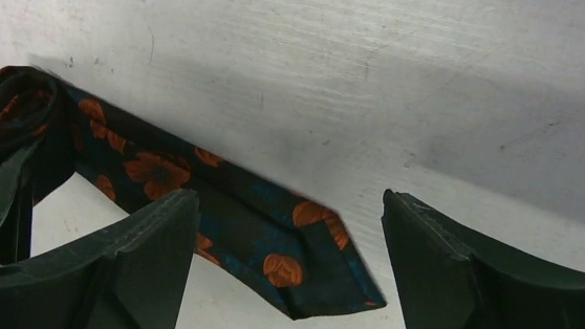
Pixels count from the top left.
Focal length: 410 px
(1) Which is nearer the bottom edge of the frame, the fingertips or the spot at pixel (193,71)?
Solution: The fingertips
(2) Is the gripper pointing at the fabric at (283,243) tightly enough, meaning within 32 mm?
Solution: No
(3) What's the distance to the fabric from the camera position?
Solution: 211 mm
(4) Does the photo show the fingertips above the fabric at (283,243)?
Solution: Yes
